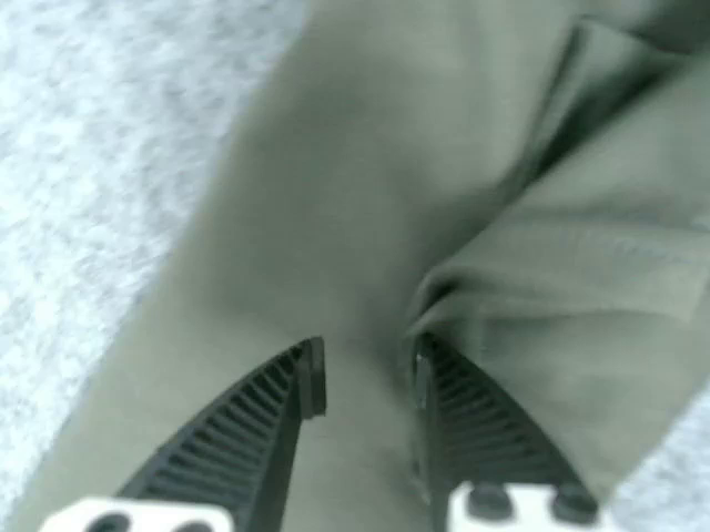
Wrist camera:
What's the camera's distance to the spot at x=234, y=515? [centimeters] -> 7.7 centimeters
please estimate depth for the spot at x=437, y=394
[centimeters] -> 10.4 centimeters
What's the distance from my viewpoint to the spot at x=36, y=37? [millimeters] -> 140 millimeters
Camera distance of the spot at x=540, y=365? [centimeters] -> 12.1 centimeters
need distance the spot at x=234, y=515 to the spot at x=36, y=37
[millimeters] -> 139 millimeters
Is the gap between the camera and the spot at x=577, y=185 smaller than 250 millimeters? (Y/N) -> Y
